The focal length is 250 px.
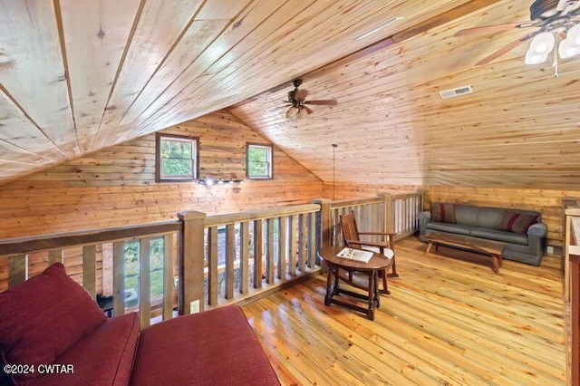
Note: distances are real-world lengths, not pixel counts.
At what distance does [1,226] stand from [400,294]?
5764 millimetres

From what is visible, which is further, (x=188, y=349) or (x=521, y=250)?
(x=521, y=250)

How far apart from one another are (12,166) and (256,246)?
7.73 feet

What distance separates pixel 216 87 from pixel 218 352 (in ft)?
5.44

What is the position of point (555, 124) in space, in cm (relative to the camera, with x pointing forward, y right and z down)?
(299, 317, -82)

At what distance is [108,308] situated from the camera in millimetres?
4211

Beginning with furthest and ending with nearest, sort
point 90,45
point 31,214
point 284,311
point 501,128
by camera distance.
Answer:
point 31,214 > point 501,128 > point 284,311 > point 90,45

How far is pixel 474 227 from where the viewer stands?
4523mm

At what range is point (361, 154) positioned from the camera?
5469 millimetres

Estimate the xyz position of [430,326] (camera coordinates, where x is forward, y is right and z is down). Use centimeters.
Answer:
(224, 126, 120)

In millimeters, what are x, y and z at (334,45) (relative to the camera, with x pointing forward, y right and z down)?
(1833, 329, -1080)

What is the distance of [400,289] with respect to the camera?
9.68 ft

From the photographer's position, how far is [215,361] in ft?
3.83

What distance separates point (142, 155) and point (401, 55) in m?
4.68

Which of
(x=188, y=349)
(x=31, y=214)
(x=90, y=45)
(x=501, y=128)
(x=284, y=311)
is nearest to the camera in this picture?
(x=90, y=45)

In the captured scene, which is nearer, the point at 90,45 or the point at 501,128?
the point at 90,45

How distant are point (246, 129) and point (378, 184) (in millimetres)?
3653

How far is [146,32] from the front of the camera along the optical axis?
71cm

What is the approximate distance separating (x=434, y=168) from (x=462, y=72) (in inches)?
95.5

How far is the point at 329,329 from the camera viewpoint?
2207 mm

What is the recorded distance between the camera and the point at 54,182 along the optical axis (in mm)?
4152

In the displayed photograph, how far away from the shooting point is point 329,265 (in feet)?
8.37

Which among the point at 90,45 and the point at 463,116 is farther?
the point at 463,116
